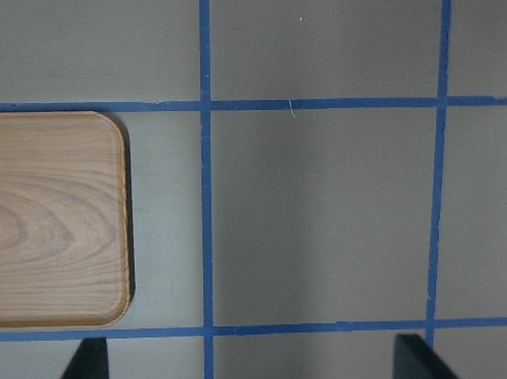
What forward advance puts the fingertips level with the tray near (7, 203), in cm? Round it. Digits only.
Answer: 32
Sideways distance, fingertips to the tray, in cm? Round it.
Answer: left: 22
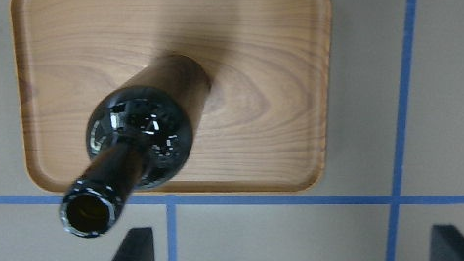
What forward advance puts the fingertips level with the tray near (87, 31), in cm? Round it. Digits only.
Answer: 31
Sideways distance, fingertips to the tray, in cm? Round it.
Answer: left: 18
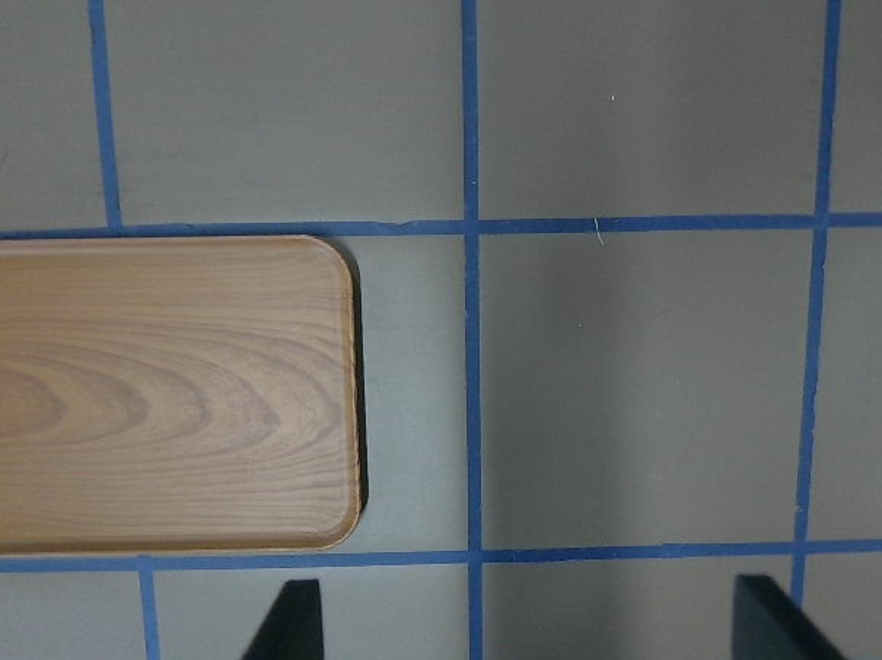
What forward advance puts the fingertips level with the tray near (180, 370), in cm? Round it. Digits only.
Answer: 32
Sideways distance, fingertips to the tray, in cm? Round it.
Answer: left: 22
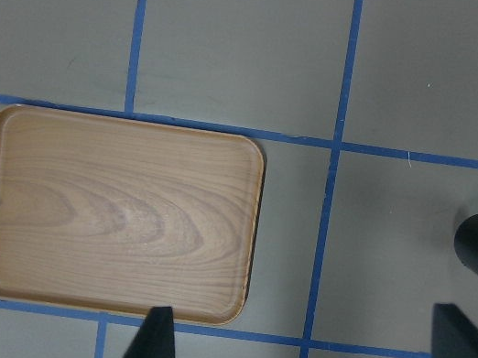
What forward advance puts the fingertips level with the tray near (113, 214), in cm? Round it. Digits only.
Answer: 33
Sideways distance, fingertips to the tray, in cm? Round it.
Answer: left: 19
